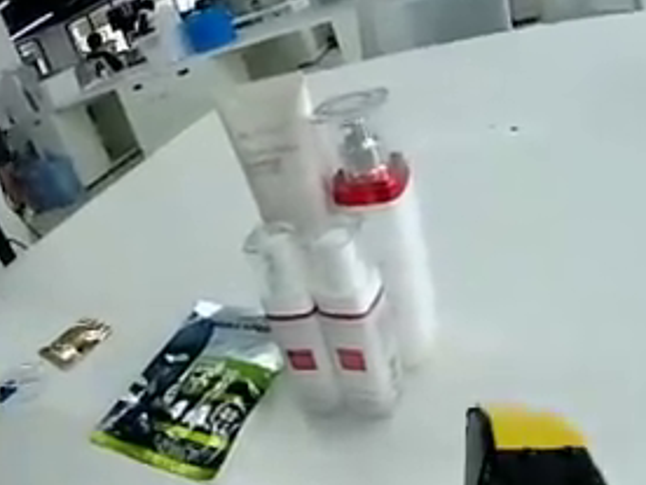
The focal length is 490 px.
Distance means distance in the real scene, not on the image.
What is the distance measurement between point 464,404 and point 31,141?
4.100 metres

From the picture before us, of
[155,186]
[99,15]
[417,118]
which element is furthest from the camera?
[99,15]

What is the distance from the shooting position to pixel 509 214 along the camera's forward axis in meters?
0.411

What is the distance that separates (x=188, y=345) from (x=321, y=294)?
0.593ft

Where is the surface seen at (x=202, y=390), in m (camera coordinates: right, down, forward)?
(-0.079, 0.103, 0.324)

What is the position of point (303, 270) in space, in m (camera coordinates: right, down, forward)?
(-0.009, 0.013, 0.237)

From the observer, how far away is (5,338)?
0.455m

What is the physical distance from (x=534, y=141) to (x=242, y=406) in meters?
0.414

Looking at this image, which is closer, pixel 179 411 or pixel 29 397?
pixel 179 411

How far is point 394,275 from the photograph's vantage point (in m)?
0.259

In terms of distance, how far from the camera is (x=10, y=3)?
13.060 feet

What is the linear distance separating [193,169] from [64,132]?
10.510ft

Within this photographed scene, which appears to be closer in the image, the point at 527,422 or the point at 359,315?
the point at 527,422

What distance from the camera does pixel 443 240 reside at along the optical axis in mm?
410

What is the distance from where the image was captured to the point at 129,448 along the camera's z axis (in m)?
0.289

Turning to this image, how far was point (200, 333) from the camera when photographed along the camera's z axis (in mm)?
382

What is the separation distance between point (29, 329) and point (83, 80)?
376.7cm

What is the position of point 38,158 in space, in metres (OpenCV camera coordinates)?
(-2.195, -0.651, 3.335)

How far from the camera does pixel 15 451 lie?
299 millimetres

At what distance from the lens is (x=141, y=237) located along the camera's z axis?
59.7 cm

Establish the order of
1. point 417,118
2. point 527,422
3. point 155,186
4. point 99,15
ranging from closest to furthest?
1. point 527,422
2. point 417,118
3. point 155,186
4. point 99,15

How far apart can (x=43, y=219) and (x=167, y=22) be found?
1.696 m

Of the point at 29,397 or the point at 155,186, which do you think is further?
the point at 155,186
